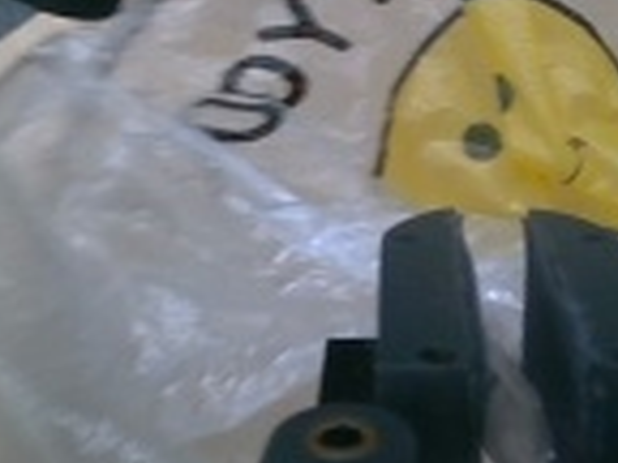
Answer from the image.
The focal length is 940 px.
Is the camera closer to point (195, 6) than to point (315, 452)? No
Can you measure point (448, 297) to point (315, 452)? 2.8 cm
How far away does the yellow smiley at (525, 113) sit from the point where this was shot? 17.1 cm
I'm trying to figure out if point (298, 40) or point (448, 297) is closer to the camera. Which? Point (448, 297)
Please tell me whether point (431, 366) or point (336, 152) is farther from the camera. Point (336, 152)
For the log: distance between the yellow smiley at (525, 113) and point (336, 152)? 3.6 cm
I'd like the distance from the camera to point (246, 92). 17.7 cm
